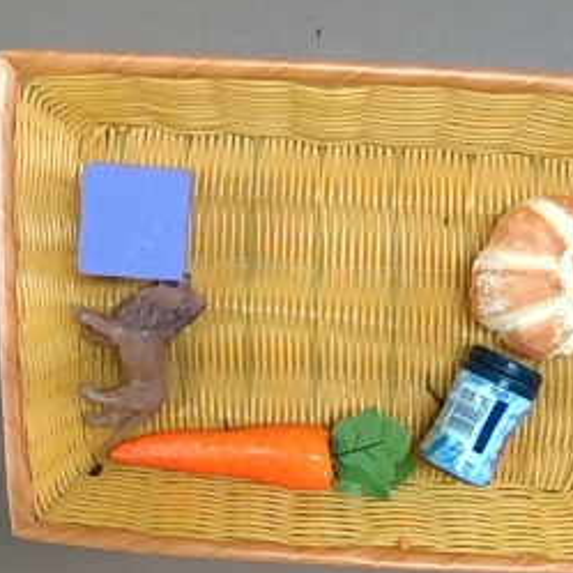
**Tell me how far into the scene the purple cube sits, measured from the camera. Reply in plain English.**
Looks like 49.5 cm.

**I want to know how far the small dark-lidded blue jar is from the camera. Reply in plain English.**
That's 53.0 cm.

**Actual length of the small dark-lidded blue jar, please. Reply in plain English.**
Looks like 7.7 cm.

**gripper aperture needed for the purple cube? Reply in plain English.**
Just about 6.1 cm.

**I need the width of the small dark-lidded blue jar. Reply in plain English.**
About 4.2 cm.

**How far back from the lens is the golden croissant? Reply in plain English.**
51.4 cm.

